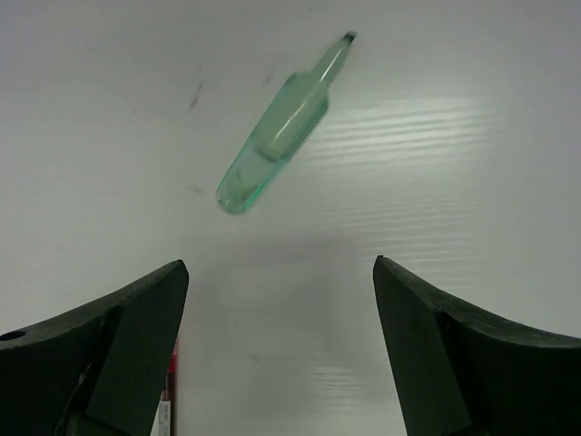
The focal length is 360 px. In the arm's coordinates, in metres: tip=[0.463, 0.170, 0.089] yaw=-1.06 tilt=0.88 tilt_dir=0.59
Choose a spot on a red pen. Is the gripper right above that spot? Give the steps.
Red pen: at (168, 401)
Going straight down, the gripper lands at: (293, 253)
Error right in the picture ≈ -0.076 m
Error up in the picture ≈ -0.089 m
Picture right, in the arm's axes = (cos(yaw), sin(yaw)) = (cos(-1.06), sin(-1.06)) = (0.489, -0.872)
Picture up, in the arm's axes = (-sin(yaw), cos(yaw)) = (0.872, 0.489)
Move = error right * picture right + error up * picture up = -0.076 * (0.489, -0.872) + (-0.089) * (0.872, 0.489) = (-0.115, 0.023) m
Goal = tip + move = (0.463, 0.170) + (-0.115, 0.023) = (0.348, 0.193) m
Distance to move = sqrt((-0.115)^2 + 0.023^2) = 0.117 m
Lined up (within 0.02 m)? 0.117 >= 0.02, so no
